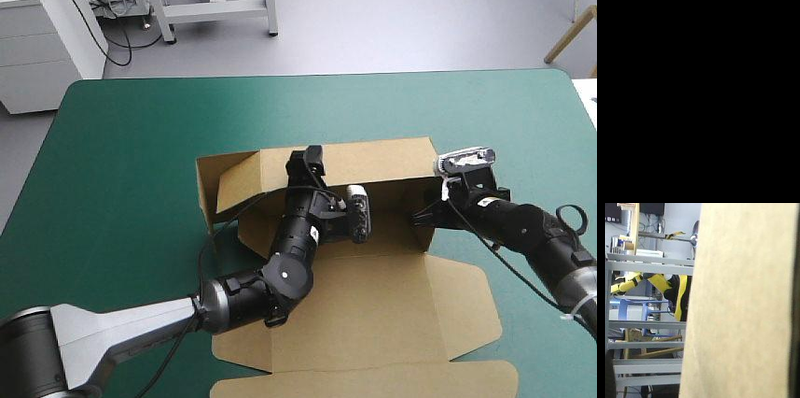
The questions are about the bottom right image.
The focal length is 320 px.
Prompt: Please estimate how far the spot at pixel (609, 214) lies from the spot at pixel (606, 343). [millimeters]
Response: ~5179 millimeters

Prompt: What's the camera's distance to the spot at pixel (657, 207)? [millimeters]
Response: ~6872 millimeters

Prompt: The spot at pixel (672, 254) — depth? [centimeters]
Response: ~582.3 centimeters

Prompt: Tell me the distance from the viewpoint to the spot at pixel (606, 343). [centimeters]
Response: ~190.7 centimeters

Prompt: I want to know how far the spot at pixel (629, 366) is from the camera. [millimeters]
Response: ~1725 millimeters

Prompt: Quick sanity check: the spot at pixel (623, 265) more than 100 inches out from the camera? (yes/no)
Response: no

